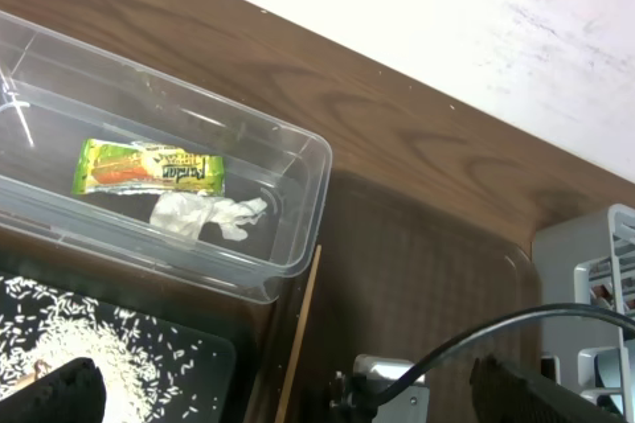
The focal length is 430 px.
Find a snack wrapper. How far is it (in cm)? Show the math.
Pixel: (142, 167)
Edge pixels: (77, 166), (223, 167)
Apparent span = √((223 - 77)² + (167 - 166)²) = 146 px
Actual span ≈ 13.2 cm
Distance = focal length · actual span / apparent span = 430 · 13.2 / 146 = 38.9 cm
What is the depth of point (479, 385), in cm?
9.0
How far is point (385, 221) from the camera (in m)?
0.49
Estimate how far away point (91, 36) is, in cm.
46.9
